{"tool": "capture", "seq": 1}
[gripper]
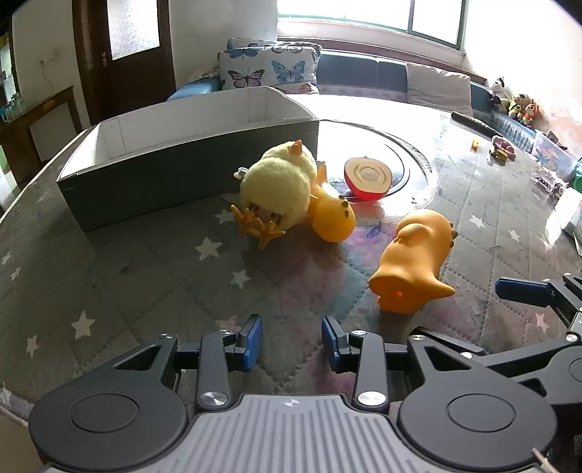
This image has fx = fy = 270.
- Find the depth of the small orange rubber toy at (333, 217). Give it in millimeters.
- 206 mm
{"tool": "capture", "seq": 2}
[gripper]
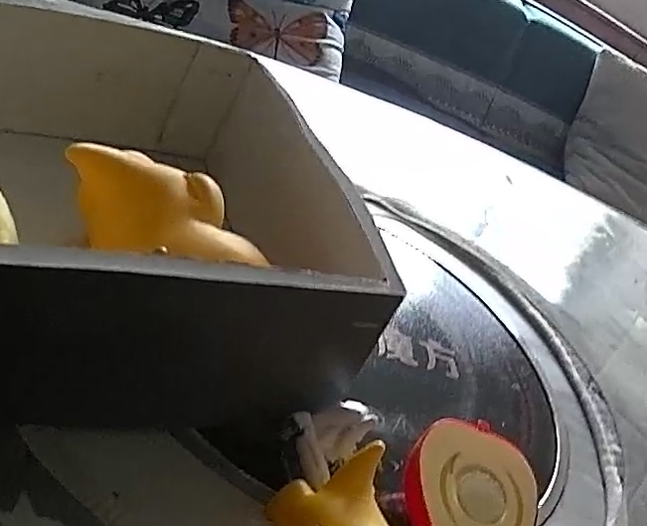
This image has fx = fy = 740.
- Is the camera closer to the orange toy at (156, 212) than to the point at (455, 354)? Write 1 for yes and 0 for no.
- 1
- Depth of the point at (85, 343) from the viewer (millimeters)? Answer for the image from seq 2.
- 199 mm
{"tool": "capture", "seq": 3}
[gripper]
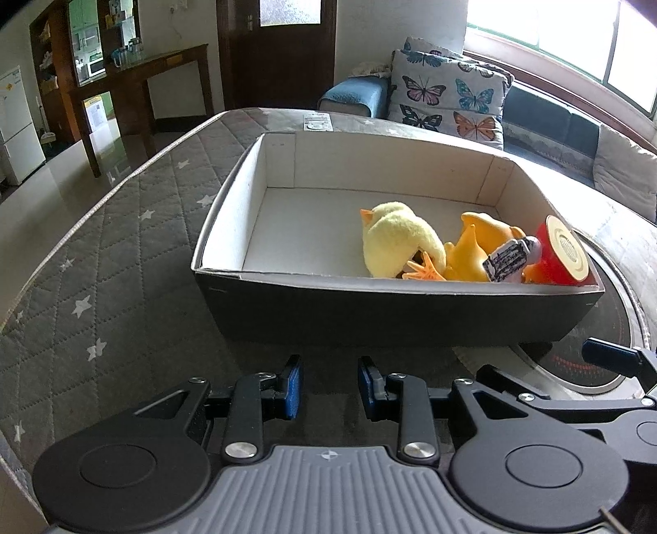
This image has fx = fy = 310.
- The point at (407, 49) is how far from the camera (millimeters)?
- 1240 mm
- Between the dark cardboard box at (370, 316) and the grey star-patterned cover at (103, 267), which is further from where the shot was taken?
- the grey star-patterned cover
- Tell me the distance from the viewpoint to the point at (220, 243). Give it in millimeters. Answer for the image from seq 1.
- 225 mm
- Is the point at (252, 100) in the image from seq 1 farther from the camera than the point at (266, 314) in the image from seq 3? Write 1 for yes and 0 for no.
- 1
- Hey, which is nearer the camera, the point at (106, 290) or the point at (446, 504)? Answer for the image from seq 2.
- the point at (106, 290)
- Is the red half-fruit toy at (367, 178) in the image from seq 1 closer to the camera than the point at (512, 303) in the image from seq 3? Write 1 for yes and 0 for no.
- 0
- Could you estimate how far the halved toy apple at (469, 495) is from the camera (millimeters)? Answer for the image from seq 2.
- 246 mm
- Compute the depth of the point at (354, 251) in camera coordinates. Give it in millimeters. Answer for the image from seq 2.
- 263 mm
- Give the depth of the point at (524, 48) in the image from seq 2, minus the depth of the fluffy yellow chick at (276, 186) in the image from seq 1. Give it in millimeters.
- 1757 mm
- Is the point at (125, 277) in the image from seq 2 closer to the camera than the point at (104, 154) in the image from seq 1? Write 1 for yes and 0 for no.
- 1
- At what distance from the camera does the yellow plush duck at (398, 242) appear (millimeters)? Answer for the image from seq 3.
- 196 mm
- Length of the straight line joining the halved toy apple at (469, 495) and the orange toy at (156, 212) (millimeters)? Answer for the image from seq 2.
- 150 mm
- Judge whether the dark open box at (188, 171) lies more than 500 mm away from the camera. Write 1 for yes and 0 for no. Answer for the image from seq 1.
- 0
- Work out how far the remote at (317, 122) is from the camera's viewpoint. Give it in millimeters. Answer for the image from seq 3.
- 442 mm
